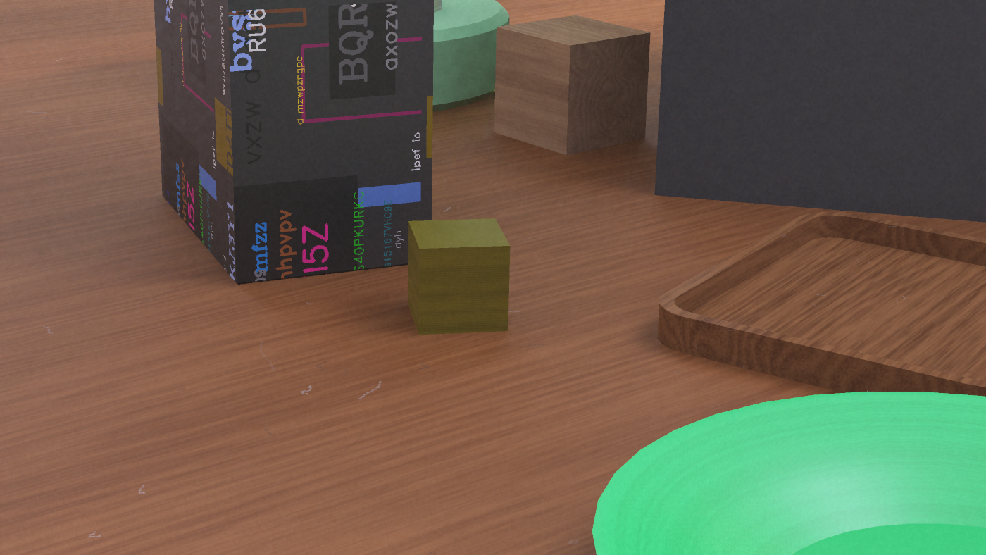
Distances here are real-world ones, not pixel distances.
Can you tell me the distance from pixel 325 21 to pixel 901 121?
212mm

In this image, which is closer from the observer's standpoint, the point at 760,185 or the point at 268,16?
the point at 268,16

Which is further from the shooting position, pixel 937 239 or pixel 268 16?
pixel 937 239

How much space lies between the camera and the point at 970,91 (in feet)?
1.984

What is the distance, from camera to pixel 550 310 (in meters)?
0.525

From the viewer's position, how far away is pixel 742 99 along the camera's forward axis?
623 millimetres

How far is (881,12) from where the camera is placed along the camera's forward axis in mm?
603

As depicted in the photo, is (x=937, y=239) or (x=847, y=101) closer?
(x=937, y=239)

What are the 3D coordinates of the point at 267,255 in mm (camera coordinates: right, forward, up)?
(-69, 541, 7)

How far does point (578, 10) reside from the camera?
97.6cm

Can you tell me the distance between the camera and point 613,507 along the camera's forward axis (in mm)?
357

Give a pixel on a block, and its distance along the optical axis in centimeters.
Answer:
(458, 276), 50.0 centimeters

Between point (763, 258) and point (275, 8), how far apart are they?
16.9 centimetres

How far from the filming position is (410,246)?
1.691 feet

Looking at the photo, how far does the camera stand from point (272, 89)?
52.5 centimetres

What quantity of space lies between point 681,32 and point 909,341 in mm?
168

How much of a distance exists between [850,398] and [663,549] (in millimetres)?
81

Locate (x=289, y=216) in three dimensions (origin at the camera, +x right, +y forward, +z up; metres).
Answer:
(-0.062, 0.540, 0.019)
